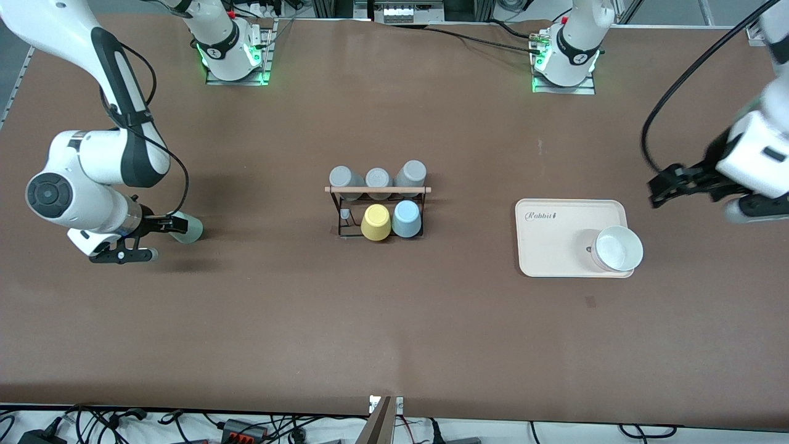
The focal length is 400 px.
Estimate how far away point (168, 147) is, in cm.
119.6
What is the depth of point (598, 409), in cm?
96.6
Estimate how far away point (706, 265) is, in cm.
108.0
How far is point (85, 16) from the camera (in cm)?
62.8
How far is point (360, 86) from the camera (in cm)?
125.6
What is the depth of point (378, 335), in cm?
102.1
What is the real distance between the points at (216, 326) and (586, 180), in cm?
108.8
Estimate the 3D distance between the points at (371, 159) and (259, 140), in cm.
34.1
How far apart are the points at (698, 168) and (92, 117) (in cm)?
151.8
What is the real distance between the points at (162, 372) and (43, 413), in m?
0.297
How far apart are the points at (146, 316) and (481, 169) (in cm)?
98.7
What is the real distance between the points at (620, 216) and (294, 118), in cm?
98.8
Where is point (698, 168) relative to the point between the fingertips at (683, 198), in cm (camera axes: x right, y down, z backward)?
-4.4, -3.6, 8.8
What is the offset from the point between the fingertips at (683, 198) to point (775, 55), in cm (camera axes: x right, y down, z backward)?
-6.1, -13.4, 21.5
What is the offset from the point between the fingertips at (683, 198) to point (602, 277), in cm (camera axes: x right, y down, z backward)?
10.1, 18.3, -43.7
